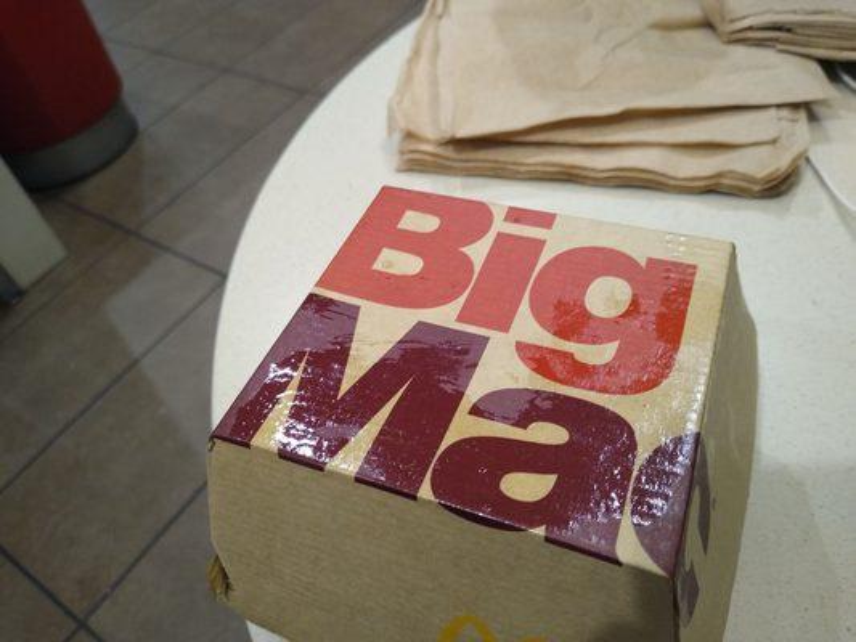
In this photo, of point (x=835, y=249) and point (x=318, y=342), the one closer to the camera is point (x=318, y=342).
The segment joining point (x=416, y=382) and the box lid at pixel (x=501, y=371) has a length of 2 cm.
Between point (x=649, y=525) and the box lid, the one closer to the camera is point (x=649, y=525).
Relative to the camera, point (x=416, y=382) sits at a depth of 19 cm.
